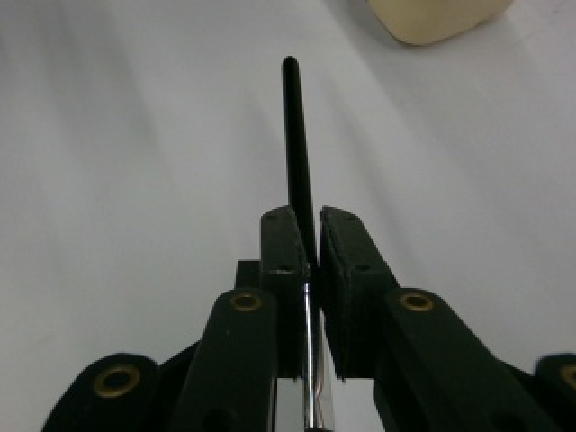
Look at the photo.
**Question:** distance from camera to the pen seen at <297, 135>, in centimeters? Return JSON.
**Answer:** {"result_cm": 12.4}

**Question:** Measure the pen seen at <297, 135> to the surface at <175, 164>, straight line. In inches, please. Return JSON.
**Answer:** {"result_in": 3.9}

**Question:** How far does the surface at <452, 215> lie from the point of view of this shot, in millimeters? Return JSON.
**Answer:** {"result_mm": 195}

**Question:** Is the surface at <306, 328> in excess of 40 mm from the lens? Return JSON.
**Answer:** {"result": true}

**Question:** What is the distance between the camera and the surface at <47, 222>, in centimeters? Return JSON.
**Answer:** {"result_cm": 18.9}

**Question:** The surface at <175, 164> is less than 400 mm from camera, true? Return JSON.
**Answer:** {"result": true}

